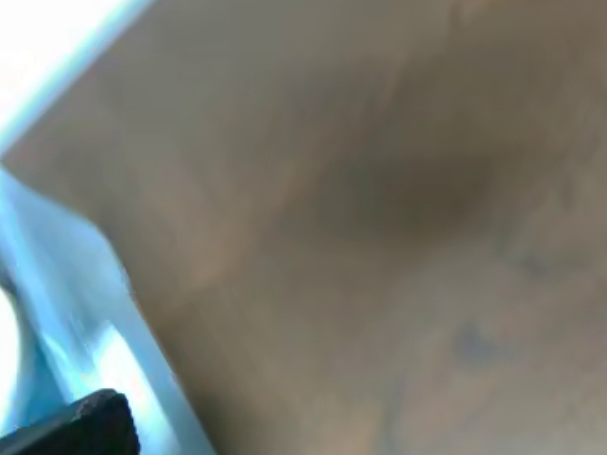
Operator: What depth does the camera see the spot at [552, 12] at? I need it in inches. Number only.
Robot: 17
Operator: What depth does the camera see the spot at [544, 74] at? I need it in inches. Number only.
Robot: 16
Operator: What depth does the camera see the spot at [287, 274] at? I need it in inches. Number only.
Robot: 18
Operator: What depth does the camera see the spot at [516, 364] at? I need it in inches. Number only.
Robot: 14
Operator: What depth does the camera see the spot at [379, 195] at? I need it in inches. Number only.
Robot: 17
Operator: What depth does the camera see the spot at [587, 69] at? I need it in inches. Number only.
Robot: 15
